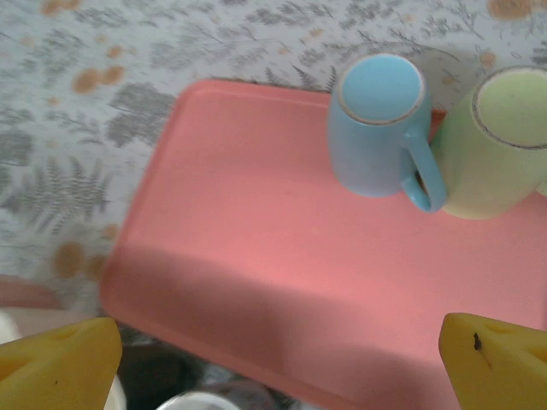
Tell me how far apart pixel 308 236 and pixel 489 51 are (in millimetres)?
252

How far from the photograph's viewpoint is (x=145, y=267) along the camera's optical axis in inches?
13.09

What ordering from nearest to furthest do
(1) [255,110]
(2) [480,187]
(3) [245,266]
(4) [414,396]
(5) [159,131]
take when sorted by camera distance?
1. (2) [480,187]
2. (4) [414,396]
3. (3) [245,266]
4. (1) [255,110]
5. (5) [159,131]

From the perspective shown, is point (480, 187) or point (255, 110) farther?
point (255, 110)

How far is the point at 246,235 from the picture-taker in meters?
0.318

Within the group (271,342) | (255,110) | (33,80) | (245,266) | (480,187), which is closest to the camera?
(480,187)

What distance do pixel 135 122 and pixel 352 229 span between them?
282 mm

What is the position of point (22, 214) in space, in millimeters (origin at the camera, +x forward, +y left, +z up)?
(394, 303, -12)

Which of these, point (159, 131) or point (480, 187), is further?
point (159, 131)

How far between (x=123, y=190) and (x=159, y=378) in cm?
20.8

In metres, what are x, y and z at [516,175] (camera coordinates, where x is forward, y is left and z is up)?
(0.203, -0.148, 0.018)

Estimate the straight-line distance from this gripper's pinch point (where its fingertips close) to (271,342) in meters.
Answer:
0.208

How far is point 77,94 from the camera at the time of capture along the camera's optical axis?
1.423 ft

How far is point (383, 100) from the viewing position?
0.215m

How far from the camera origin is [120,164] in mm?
382

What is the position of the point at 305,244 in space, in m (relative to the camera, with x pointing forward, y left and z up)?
(0.303, -0.027, -0.036)

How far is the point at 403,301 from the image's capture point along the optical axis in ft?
0.887

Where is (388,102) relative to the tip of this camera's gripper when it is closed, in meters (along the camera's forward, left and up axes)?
(0.121, -0.071, 0.101)

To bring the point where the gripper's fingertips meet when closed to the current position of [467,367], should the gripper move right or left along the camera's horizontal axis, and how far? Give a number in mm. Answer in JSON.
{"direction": "right", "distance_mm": 46}

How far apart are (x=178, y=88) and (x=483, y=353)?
400mm

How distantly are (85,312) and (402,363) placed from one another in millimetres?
304

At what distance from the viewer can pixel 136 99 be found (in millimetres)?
407

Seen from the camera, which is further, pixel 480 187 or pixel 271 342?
pixel 271 342

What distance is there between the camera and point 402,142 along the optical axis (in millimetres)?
221

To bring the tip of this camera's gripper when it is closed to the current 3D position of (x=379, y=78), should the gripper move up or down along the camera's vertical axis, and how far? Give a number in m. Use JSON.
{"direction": "up", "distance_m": 0.119}

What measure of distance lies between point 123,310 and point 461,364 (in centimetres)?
31.5

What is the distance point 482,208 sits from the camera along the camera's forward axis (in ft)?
0.837
